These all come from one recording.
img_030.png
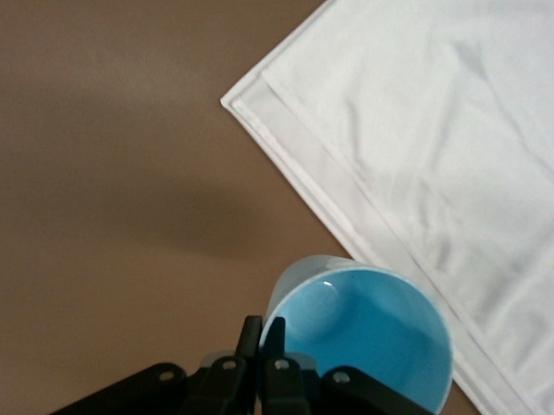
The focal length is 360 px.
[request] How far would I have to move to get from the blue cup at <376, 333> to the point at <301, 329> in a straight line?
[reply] 1.9 inches
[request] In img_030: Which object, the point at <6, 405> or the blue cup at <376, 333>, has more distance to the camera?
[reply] the point at <6, 405>
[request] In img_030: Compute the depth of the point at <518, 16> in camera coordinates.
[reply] 12.6 inches
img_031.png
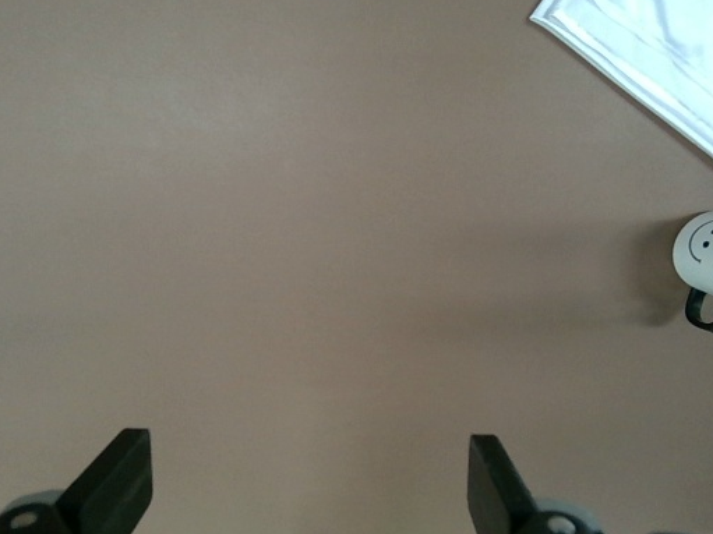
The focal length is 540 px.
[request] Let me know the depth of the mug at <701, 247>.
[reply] 21.3 inches
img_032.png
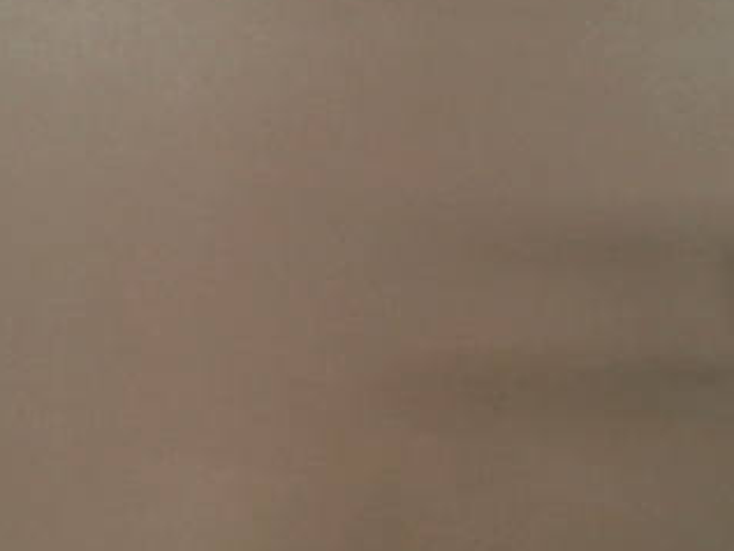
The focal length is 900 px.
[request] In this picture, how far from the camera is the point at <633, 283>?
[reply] 23.0 inches
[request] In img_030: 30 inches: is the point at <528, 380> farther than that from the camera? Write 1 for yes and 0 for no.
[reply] 0
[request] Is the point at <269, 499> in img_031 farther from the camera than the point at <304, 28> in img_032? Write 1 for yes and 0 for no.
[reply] 1
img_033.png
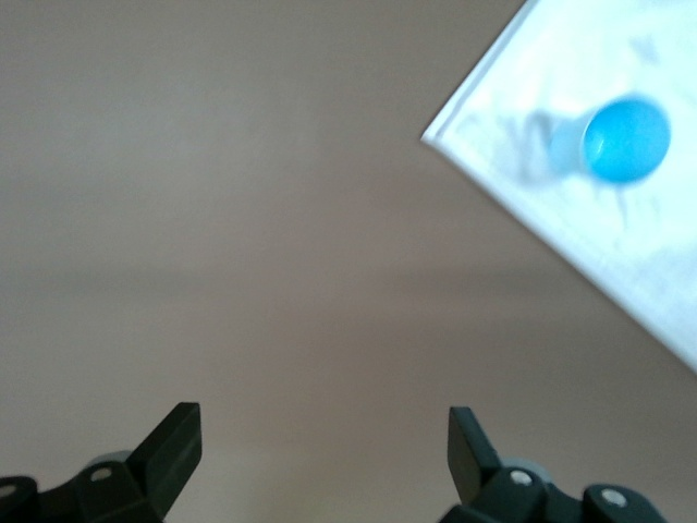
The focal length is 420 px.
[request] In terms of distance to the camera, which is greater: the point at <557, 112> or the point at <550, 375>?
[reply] the point at <550, 375>
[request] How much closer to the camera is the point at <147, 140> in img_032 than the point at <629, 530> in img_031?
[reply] 3.7 inches
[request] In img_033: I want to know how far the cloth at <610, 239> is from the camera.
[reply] 17.5 inches
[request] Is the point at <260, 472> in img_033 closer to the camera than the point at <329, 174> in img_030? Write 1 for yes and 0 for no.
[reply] 0
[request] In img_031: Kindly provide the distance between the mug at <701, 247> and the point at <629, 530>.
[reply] 13.8 inches
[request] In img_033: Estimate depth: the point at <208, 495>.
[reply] 19.8 inches
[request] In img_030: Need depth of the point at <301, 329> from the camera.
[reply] 8.7 inches
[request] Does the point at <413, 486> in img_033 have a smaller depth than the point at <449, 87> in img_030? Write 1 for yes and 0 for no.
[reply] 0
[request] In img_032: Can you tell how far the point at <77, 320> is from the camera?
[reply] 22.6 inches
